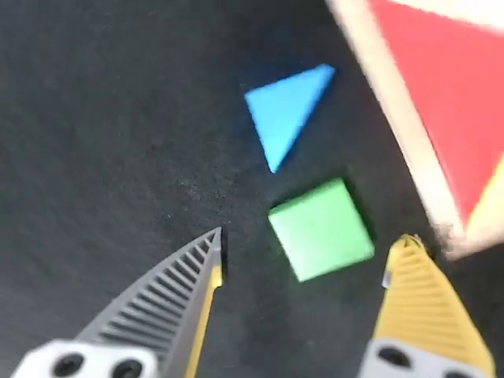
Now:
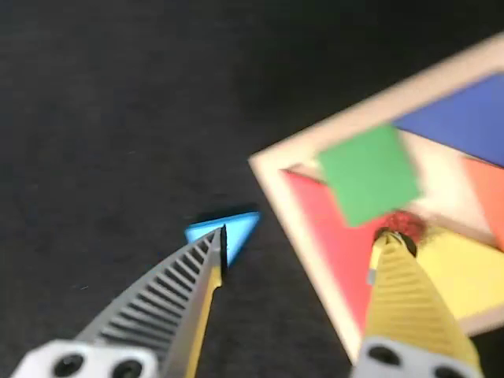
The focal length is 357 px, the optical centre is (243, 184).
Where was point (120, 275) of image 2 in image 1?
[148, 169]
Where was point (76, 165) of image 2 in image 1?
[83, 33]
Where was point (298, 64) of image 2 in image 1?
out of view
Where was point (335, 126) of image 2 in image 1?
out of view
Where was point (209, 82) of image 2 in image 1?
out of view
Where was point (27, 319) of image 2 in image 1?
[42, 232]
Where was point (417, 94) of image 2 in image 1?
out of view
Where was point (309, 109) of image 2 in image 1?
out of view
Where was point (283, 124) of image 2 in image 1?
out of view
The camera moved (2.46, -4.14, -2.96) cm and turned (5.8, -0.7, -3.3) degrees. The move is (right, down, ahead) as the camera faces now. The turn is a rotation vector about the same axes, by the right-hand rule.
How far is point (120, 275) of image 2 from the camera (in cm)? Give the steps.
Match in image 1: (148, 169)
Lens distortion: small
Corrected for the turn = (148, 169) rotated by (-5.8, 0.7, 3.3) degrees = (153, 200)
Shift in y = 200 - 275 = -75 px
Pixels from centre = 200 - 184 = 16 px
Depth = (focal length · move down - pixels from centre · move ahead) / shift = (357 · (-4.14) - 16 · (-2.96)) / (-75) = (-1477.98 - (-47.36)) / (-75) = -1430.62 / (-75) = 19.1 cm
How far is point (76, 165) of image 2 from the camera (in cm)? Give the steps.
Match in image 1: (83, 33)
Lens distortion: small
Corrected for the turn = (83, 33) rotated by (-5.8, 0.7, 3.3) degrees = (102, 66)
Shift in y = 66 - 165 = -99 px
Pixels from centre = 66 - 184 = -118 px
Depth = (focal length · move down - pixels from centre · move ahead) / shift = (357 · (-4.14) - (-118) · (-2.96)) / (-99) = (-1477.98 - 349.28) / (-99) = -1827.26 / (-99) = 18.5 cm
